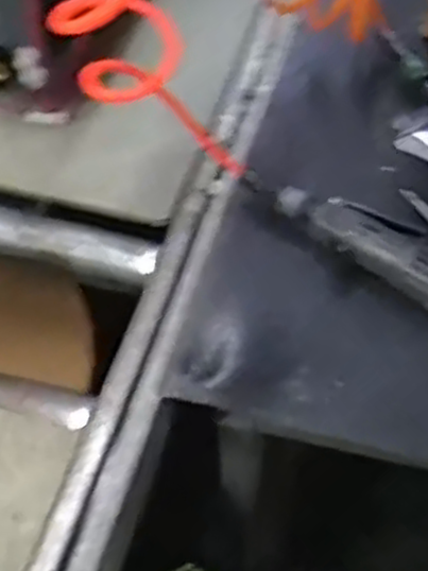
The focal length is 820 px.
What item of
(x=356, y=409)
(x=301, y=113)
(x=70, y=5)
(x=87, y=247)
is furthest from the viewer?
(x=301, y=113)

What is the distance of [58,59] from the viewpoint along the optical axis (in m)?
0.715

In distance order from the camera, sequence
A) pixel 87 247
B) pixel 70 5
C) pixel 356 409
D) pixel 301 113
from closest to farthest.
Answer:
pixel 70 5 → pixel 356 409 → pixel 87 247 → pixel 301 113

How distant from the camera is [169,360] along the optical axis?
2.045ft

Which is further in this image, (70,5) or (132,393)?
(132,393)

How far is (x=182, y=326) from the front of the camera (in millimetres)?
635

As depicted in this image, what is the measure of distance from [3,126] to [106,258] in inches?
6.84

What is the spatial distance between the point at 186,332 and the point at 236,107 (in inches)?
10.41

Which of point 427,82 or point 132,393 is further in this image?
point 427,82

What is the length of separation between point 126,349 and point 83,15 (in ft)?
0.808

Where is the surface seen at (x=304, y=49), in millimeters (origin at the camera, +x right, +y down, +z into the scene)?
(88, -230, 783)

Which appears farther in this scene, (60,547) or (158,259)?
(158,259)

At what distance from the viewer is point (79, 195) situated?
740 mm

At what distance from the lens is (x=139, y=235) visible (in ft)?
2.301

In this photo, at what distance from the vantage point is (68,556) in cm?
55.8

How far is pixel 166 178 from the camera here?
0.717m

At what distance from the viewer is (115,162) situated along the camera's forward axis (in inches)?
28.53

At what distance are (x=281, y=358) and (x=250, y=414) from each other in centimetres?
4.8

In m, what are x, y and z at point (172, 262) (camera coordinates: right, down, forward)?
(-0.033, -0.019, 0.682)

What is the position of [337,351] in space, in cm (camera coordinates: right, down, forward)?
(9.3, 5.0, 61.7)

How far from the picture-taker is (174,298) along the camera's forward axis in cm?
65.2

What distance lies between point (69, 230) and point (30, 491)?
0.223 m

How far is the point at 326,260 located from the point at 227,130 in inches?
7.27
